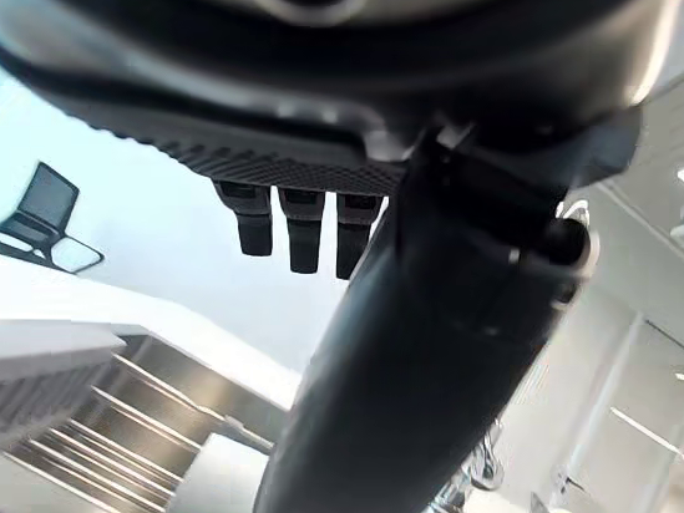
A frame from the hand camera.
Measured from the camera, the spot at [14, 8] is 5 cm away.
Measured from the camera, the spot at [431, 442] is 6 cm away.
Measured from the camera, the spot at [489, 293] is 5 cm away.
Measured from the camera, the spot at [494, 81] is 5 cm away.
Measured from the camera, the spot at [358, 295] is 6 cm away.
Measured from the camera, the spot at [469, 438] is 6 cm away.
